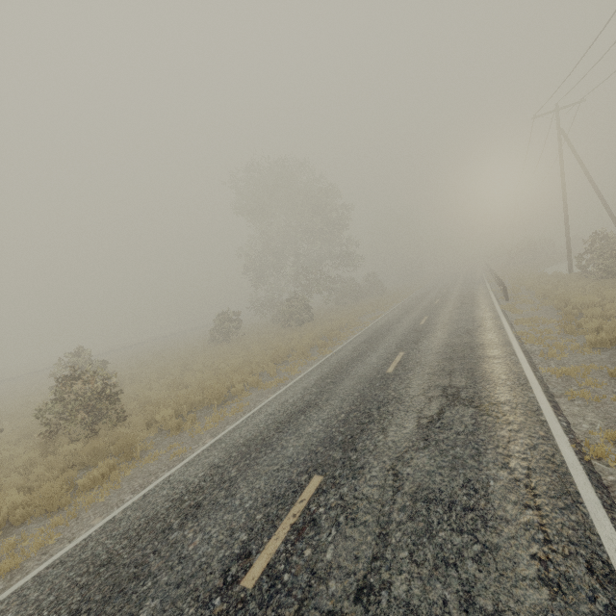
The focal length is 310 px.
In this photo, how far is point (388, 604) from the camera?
9.95ft

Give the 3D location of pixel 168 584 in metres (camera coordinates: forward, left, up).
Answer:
(3.79, 1.71, -3.41)

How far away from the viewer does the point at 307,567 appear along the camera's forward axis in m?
3.61

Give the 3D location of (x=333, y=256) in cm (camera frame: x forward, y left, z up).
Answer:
(3394, -281, 567)

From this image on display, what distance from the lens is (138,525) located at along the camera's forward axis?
203 inches

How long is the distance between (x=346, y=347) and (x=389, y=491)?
10.4 meters

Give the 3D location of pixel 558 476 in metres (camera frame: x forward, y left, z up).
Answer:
(4.27, -3.48, -2.34)

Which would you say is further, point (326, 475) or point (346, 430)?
point (346, 430)

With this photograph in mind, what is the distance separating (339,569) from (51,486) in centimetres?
716

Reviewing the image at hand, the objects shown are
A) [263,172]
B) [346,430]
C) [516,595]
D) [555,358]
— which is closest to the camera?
[516,595]

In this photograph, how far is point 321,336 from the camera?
67.1ft

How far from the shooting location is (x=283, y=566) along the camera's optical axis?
3.69m

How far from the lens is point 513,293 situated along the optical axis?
817 inches

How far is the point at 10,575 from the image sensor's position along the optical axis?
4949mm

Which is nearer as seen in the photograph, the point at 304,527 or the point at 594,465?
the point at 304,527

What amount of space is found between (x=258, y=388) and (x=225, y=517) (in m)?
7.17

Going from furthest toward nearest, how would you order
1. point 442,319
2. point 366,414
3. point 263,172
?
point 263,172, point 442,319, point 366,414

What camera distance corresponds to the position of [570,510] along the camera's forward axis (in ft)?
12.2

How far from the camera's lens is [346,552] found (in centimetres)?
369

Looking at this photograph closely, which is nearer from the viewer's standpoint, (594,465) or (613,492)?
(613,492)

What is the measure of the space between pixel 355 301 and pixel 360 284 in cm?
360

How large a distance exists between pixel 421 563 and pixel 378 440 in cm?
262
